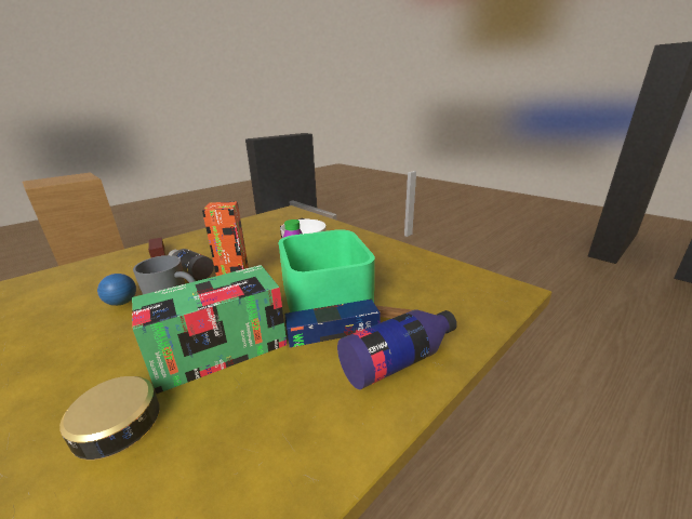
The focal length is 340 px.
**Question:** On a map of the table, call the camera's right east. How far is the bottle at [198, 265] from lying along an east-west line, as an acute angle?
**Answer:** 36°.

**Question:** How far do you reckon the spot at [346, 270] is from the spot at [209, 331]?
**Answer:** 0.208 metres.

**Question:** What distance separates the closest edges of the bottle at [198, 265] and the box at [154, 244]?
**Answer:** 0.066 metres.

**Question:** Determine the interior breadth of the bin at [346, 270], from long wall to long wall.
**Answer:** 0.128 metres.

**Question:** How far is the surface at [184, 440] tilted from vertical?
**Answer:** 90°.

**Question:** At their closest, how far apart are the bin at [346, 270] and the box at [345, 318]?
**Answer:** 0.007 metres.

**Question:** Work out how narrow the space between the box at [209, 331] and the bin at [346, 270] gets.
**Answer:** 0.031 metres.

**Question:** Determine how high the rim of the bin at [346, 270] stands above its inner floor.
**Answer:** 0.084 metres.

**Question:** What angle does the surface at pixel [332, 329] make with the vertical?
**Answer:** 0°.

